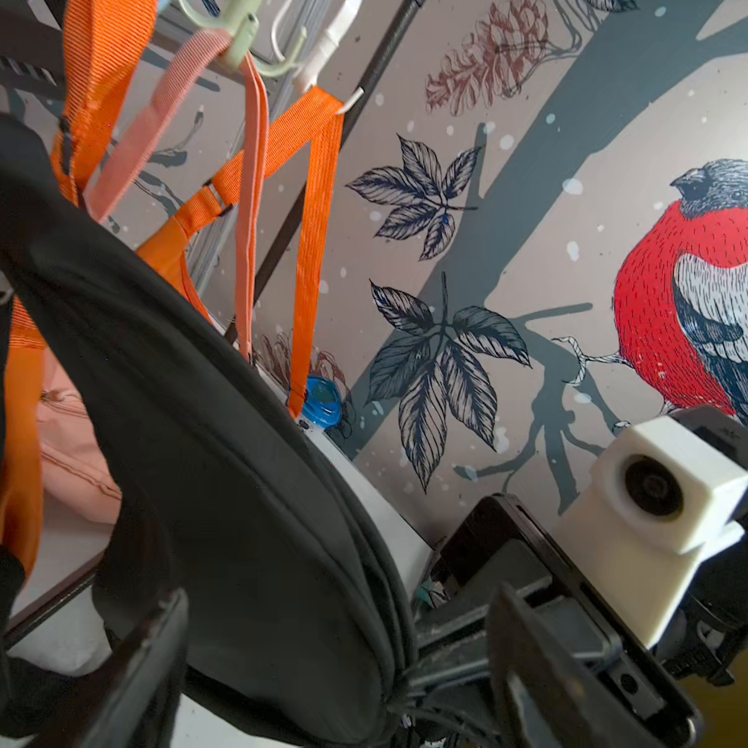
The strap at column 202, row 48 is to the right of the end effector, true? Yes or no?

No.

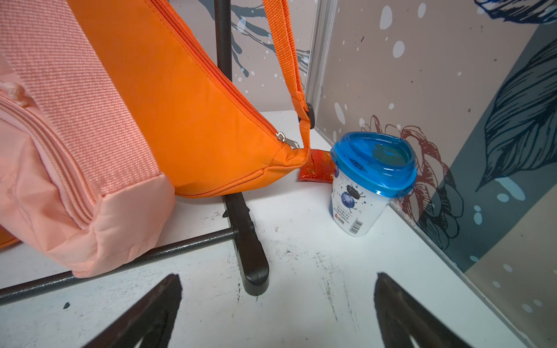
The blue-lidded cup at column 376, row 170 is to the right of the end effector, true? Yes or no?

Yes.

